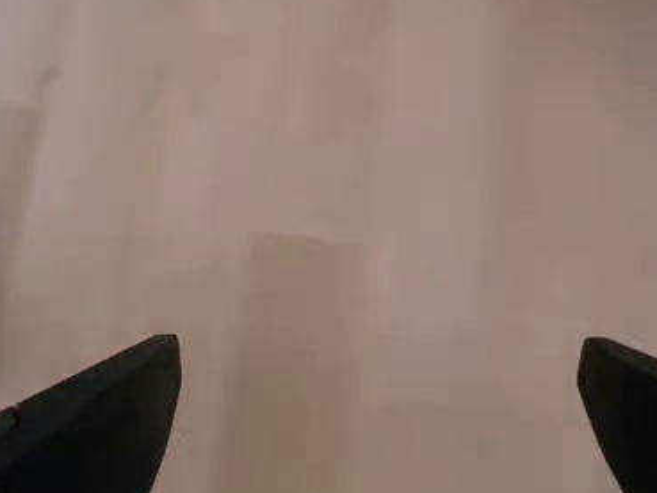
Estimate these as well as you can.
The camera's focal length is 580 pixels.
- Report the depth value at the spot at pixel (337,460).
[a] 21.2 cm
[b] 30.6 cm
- [a] 21.2 cm
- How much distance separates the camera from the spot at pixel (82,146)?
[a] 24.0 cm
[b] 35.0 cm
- [a] 24.0 cm
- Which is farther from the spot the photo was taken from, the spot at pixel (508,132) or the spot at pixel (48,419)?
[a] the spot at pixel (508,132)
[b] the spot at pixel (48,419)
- [a] the spot at pixel (508,132)
